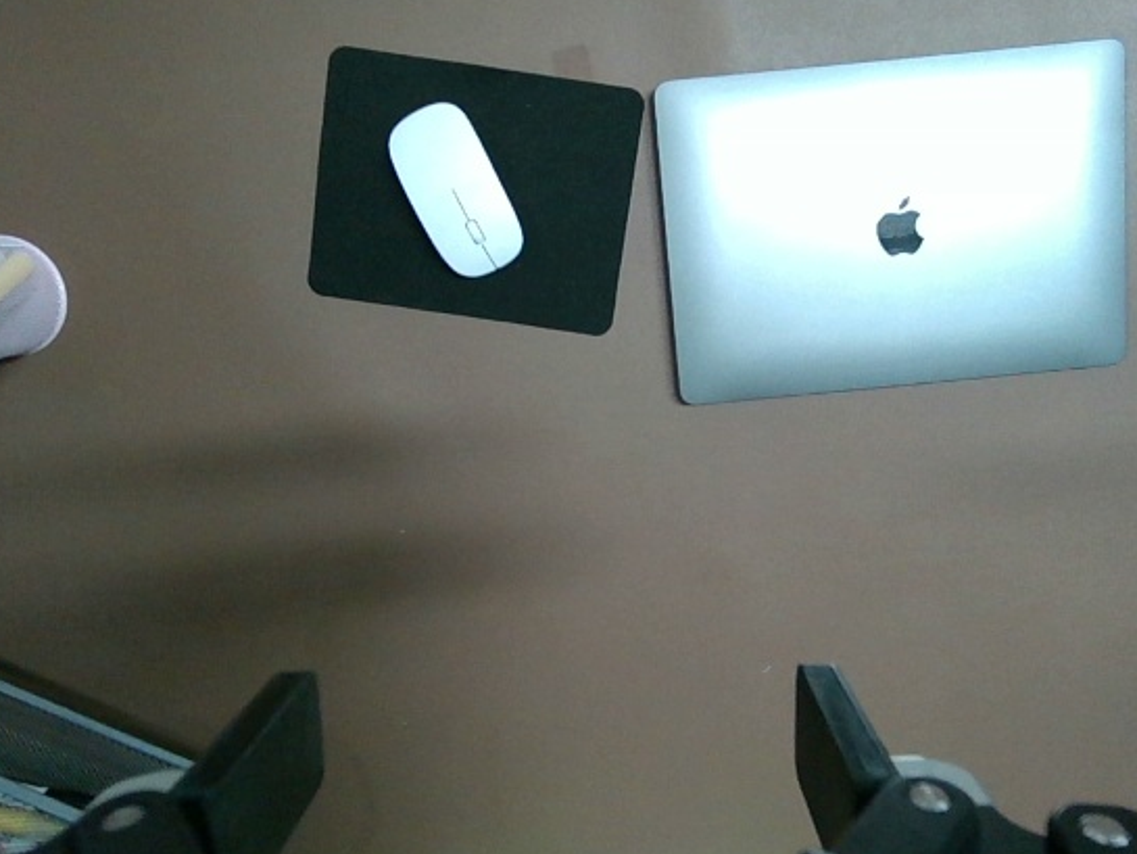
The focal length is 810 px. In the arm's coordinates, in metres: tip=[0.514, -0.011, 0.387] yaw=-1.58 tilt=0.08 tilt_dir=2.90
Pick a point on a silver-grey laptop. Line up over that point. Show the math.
Silver-grey laptop: pixel (900, 226)
Going straight down, the gripper lands at: (609, 378)
Gap right in the picture ≈ 0.193 m
Gap up in the picture ≈ 0.097 m
Picture right, in the arm's axes = (cos(yaw), sin(yaw)) = (cos(-1.58), sin(-1.58)) = (-0.009, -1.000)
Picture up, in the arm's axes = (-sin(yaw), cos(yaw)) = (1.000, -0.009)
Move = gap right × picture right + gap up × picture up = 0.193 × (-0.009, -1.000) + 0.097 × (1.000, -0.009) = (0.095, -0.194) m
New position = tip + move = (0.514, -0.011) + (0.095, -0.194) = (0.609, -0.205) m
Distance to move = √(0.095² + (-0.194)²) = 0.216 m
Lined up before the move (within 0.02 m)? 0.216 ≥ 0.02, so no
